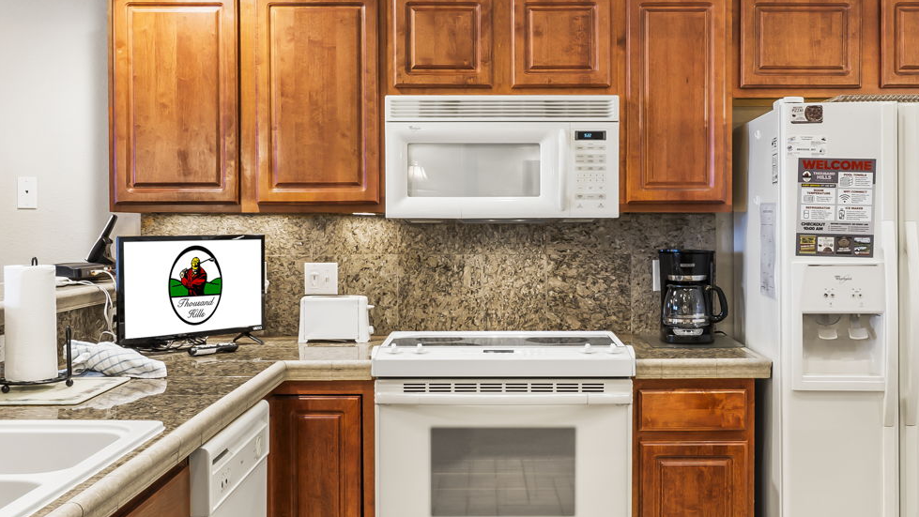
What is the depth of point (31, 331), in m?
2.11
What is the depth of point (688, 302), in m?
3.03
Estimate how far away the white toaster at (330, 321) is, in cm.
286.9
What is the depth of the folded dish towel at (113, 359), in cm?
234.4
